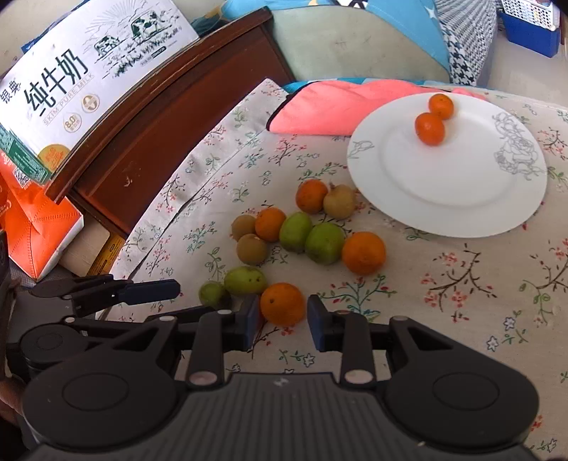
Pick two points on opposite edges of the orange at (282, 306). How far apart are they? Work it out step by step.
Real span ≈ 3.2 cm
Edges: (282, 282), (282, 326)
Apparent span = 326 - 282 = 44 px
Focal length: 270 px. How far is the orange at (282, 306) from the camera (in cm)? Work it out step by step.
Distance = focal length · real span / apparent span = 270 · 3.2 / 44 = 19.6 cm
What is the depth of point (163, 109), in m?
0.34
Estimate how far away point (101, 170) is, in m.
0.31
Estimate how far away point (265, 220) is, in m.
0.24
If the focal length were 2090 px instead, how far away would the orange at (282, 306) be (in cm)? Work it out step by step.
Distance = focal length · real span / apparent span = 2090 · 3.2 / 44 = 152.0 cm
